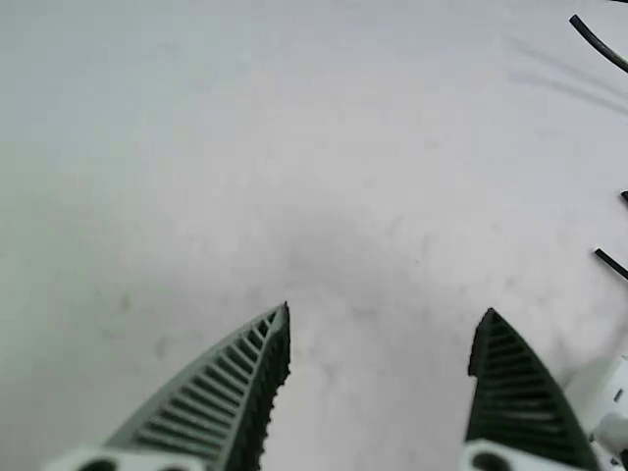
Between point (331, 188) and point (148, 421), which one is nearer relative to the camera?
point (148, 421)

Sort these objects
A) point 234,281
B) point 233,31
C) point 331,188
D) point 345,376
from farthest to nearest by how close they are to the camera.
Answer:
point 233,31, point 331,188, point 234,281, point 345,376

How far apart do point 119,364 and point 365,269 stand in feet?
0.427

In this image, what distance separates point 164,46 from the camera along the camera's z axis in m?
0.320

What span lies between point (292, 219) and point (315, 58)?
135mm

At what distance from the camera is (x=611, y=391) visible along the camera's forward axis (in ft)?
0.605

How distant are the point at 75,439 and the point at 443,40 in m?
0.336

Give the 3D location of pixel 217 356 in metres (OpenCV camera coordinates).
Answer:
(-0.021, 0.027, 0.097)

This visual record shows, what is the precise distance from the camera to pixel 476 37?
331 mm

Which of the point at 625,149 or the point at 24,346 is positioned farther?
the point at 625,149

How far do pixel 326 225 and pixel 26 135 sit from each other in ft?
0.643

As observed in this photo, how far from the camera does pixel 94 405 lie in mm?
202

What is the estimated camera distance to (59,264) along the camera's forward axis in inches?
9.26

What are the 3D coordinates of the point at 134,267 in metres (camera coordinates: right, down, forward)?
(-0.095, 0.017, 0.235)

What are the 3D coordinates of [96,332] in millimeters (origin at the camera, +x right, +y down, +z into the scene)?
(-106, 47, 218)

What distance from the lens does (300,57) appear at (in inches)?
12.51

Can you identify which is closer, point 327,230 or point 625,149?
point 327,230

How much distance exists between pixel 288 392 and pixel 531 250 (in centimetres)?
15.2

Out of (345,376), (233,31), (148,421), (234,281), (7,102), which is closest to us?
(148,421)

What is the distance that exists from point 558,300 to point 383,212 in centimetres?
10.2

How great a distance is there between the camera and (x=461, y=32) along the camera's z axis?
13.15 inches

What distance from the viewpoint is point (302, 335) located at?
0.719 feet

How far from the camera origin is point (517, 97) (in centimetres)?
30.2
